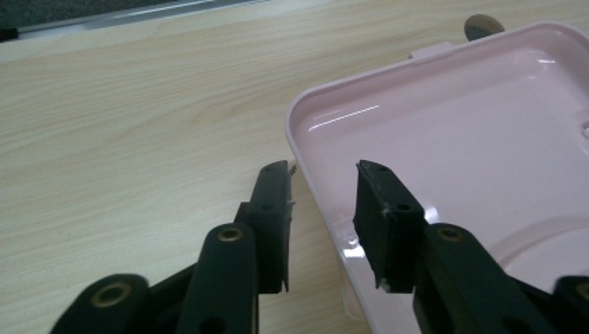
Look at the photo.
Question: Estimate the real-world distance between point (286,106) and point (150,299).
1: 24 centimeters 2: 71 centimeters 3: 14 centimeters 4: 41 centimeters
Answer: 1

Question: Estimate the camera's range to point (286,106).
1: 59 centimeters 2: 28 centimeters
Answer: 2

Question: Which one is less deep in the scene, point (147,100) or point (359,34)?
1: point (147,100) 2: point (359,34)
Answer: 1

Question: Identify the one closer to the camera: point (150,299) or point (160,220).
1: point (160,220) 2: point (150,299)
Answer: 2

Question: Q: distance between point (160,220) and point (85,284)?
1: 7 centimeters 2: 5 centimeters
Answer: 1

